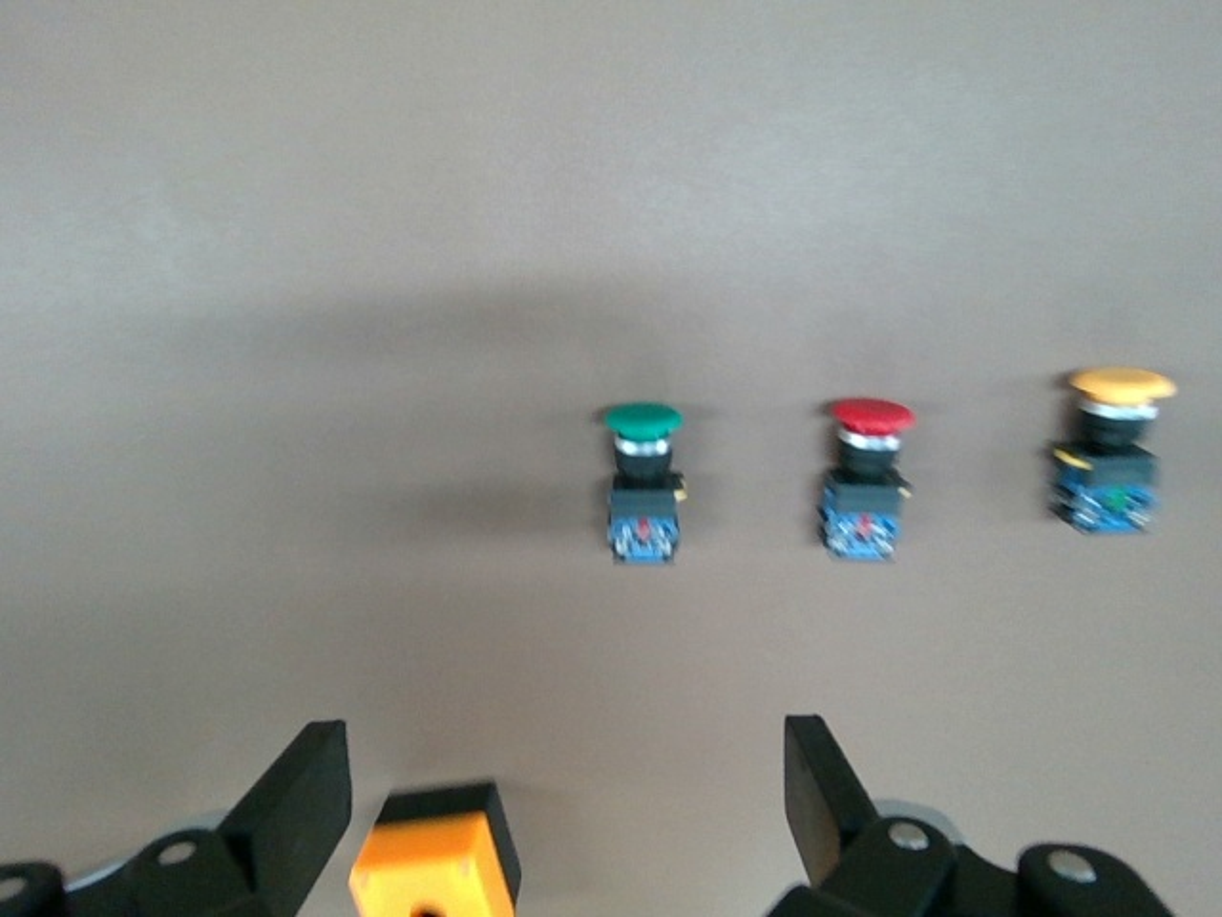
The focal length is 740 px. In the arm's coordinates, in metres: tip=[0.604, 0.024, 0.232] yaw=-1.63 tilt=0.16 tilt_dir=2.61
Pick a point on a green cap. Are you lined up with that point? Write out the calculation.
Green cap: at (642, 421)
Going straight down, the gripper lands at: (621, 470)
Error right in the picture ~ 0.011 m
Error up in the picture ~ 0.025 m
Picture right, in the arm's axes = (cos(yaw), sin(yaw)) = (cos(-1.63), sin(-1.63)) = (-0.059, -0.998)
Picture up, in the arm's axes = (-sin(yaw), cos(yaw)) = (0.998, -0.059)
Move = error right * picture right + error up * picture up = 0.011 * (-0.059, -0.998) + 0.025 * (0.998, -0.059) = (0.024, -0.012) m
New position = tip + move = (0.604, 0.024) + (0.024, -0.012) = (0.628, 0.012) m
Distance to move = sqrt(0.024**2 + (-0.012)**2) = 0.027 m
Lined up (within 0.02 m)? 0.027 >= 0.02, so no
